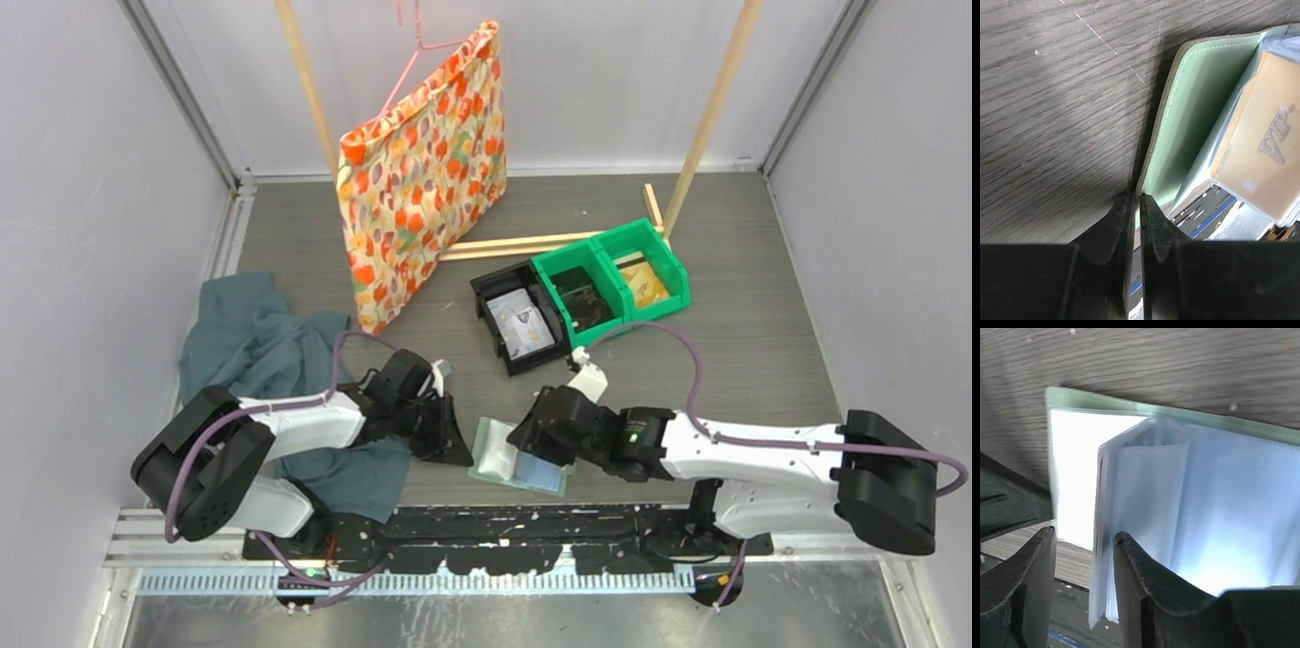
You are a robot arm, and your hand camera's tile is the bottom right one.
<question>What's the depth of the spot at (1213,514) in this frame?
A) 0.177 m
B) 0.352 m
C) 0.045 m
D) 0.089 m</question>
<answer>A) 0.177 m</answer>
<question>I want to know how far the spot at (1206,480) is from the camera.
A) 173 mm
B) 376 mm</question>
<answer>A) 173 mm</answer>
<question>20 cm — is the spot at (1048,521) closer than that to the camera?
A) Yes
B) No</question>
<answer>B) No</answer>
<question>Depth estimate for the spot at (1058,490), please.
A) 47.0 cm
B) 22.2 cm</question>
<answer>B) 22.2 cm</answer>
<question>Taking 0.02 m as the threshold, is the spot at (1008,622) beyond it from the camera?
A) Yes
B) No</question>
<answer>A) Yes</answer>
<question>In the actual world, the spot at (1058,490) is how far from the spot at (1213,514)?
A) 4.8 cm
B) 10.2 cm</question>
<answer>B) 10.2 cm</answer>
